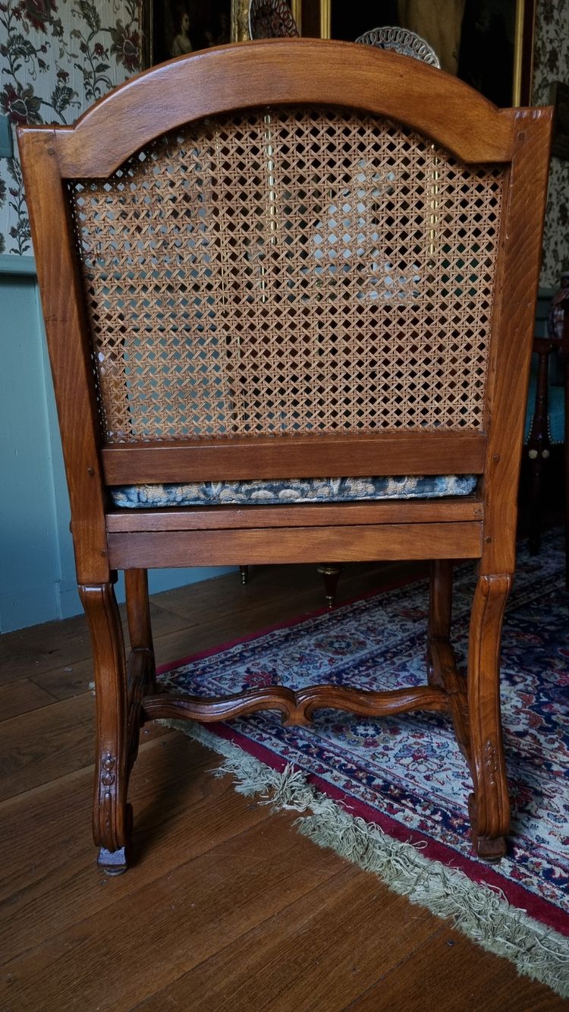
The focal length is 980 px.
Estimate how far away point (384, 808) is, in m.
1.316
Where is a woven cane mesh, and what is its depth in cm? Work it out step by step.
Position in the image: (288, 279)
Edge pixels: (85, 288), (495, 272)
Apparent size = √((495 − 85)² + (288 − 272)²) = 410 px
Physical size ≈ 44.1 cm
Distance = focal length × physical size / apparent size = 980 × 44.1 / 410 = 105.4 cm
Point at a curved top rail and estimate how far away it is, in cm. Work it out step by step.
Position in the image: (283, 87)
Edge pixels: (24, 127), (513, 111)
Apparent size = √((513 − 24)² + (127 − 111)²) = 489 px
Physical size ≈ 47.6 cm
Distance = focal length × physical size / apparent size = 980 × 47.6 / 489 = 95.4 cm
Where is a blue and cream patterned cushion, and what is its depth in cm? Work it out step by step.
Position in the image: (295, 490)
Edge pixels: (113, 499), (474, 483)
Apparent size = √((474 − 113)² + (499 − 483)²) = 361 px
Physical size ≈ 41.0 cm
Distance = focal length × physical size / apparent size = 980 × 41.0 / 361 = 111.3 cm
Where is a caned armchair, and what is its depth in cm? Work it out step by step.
Position in the image: (292, 355)
Edge pixels: (286, 39), (298, 720)
Apparent size = √((298 − 286)² + (720 − 39)²) = 681 px
Physical size ≈ 74.2 cm
Distance = focal length × physical size / apparent size = 980 × 74.2 / 681 = 106.8 cm
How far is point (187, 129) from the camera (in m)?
0.984
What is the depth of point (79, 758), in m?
1.490
